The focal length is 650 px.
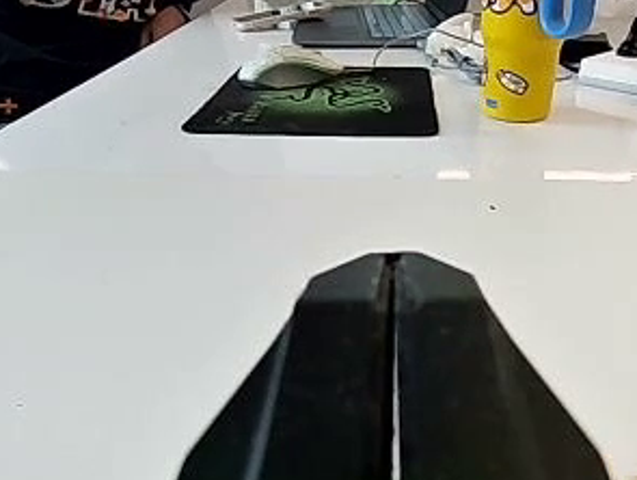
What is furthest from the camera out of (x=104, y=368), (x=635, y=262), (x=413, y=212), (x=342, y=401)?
(x=413, y=212)

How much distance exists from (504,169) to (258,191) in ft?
0.645

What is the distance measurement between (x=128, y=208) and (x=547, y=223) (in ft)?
0.921

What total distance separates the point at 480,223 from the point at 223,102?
0.370 metres

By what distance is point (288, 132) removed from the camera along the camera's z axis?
23.87 inches

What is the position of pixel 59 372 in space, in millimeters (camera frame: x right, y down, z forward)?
(-112, 58, 302)

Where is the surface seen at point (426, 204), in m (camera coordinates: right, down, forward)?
(0.074, -0.024, 0.441)

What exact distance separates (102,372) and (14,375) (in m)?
0.038

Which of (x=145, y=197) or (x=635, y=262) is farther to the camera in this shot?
(x=145, y=197)

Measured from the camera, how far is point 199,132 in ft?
2.013

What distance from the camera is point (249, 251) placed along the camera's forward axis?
39.6 cm

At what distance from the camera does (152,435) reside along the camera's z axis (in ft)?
0.862

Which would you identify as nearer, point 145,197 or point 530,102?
point 145,197

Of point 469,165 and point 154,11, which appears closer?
point 469,165

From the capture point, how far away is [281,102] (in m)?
0.689

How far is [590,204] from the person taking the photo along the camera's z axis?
434 millimetres

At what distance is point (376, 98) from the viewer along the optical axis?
699 millimetres

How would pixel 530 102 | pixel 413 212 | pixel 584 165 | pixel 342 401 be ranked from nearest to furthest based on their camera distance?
pixel 342 401 → pixel 413 212 → pixel 584 165 → pixel 530 102

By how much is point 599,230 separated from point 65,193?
0.368 metres

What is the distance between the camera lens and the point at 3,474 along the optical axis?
251 mm

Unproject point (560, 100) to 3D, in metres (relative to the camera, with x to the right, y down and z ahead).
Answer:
(0.261, -0.150, 0.680)

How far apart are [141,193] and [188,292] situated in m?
0.152

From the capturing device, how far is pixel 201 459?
65 mm
